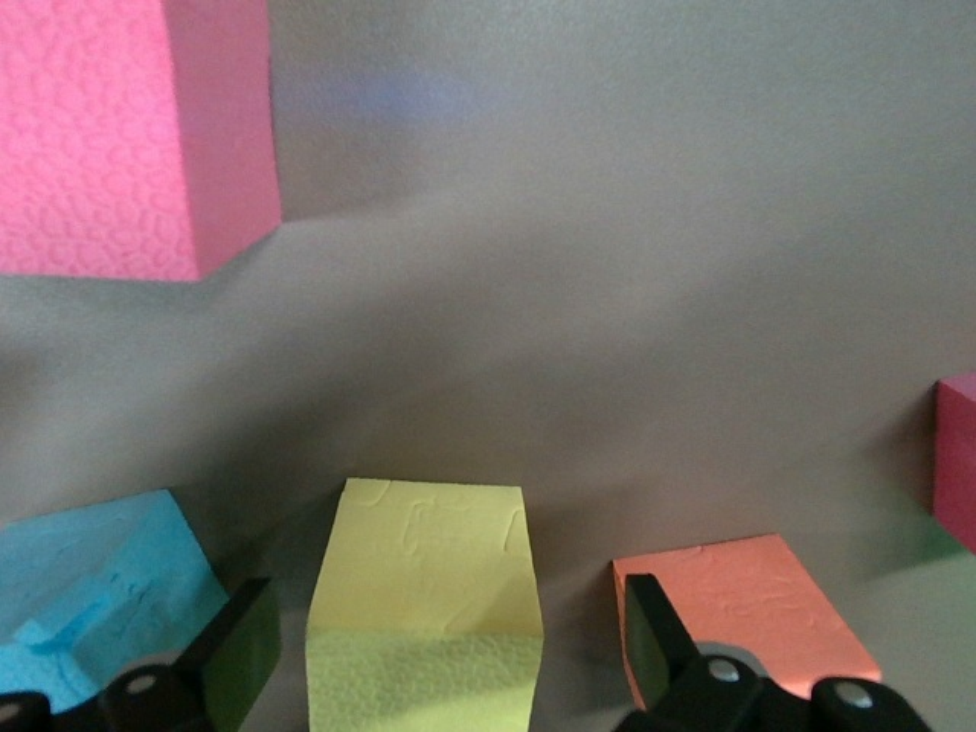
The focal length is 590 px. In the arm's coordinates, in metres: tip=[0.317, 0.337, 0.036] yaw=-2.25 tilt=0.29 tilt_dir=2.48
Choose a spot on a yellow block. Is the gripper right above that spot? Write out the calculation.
Yellow block: pixel (427, 610)
Spot straight below the gripper: (452, 583)
Offset right in the image ≈ -0.006 m
Offset up in the image ≈ 0.001 m
Image right, in the arm's axes = (cos(yaw), sin(yaw)) = (cos(-2.25), sin(-2.25)) = (-0.628, -0.778)
Image up, in the arm's axes = (-sin(yaw), cos(yaw)) = (0.778, -0.628)
Move = offset right × image right + offset up × image up = -0.006 × (-0.628, -0.778) + 0.001 × (0.778, -0.628) = (0.005, 0.004) m
Goal = tip + move = (0.317, 0.337) + (0.005, 0.004) = (0.322, 0.341) m
Length of the move = √(0.005² + 0.004²) = 0.006 m
Lined up (within 0.02 m)? 0.006 < 0.02, so yes
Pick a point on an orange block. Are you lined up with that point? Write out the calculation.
Orange block: pixel (740, 603)
Spot straight below the gripper: (452, 583)
Offset right in the image ≈ 0.092 m
Offset up in the image ≈ -0.027 m
Image right, in the arm's axes = (cos(yaw), sin(yaw)) = (cos(-2.25), sin(-2.25)) = (-0.628, -0.778)
Image up, in the arm's axes = (-sin(yaw), cos(yaw)) = (0.778, -0.628)
Move = offset right × image right + offset up × image up = 0.092 × (-0.628, -0.778) + (-0.027) × (0.778, -0.628) = (-0.079, -0.055) m
Goal = tip + move = (0.317, 0.337) + (-0.079, -0.055) = (0.238, 0.282) m
Length of the move = √((-0.079)² + (-0.055)²) = 0.096 m
Lined up (within 0.02 m)? 0.096 ≥ 0.02, so no
